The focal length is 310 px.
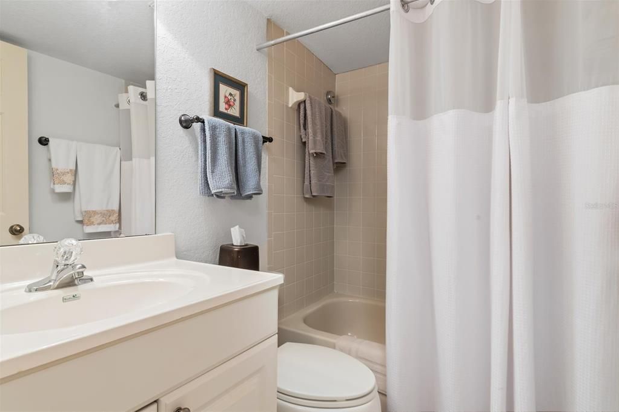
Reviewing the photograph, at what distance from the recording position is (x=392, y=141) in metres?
1.14

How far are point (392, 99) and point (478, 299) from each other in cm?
76

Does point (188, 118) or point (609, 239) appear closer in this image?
point (609, 239)

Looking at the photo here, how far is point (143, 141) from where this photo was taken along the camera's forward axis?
1.06m

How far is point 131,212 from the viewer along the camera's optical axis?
102 cm

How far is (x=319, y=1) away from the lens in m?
1.49

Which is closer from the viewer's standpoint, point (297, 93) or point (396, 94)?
point (396, 94)

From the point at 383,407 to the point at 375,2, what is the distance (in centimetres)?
186

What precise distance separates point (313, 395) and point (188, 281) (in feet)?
1.76

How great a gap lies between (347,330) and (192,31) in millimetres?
1936

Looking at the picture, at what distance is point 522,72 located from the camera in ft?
3.02

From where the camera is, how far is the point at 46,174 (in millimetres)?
826

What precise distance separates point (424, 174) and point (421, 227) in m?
0.20

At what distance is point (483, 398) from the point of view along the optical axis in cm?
105

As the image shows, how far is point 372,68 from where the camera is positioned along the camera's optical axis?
2184 mm

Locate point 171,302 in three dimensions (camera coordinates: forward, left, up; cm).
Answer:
(61, 27, -19)

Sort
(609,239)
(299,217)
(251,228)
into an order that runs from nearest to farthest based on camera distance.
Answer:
(609,239), (251,228), (299,217)

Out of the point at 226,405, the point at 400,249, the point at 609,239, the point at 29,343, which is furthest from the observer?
the point at 400,249

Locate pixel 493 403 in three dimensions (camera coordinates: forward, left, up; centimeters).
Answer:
(95, -57, -61)

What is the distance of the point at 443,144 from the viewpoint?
41.9 inches

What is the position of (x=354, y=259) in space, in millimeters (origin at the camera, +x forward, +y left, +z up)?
(2270, -330, -395)

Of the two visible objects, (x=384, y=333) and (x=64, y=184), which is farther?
(x=384, y=333)

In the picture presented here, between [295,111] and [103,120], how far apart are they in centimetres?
109
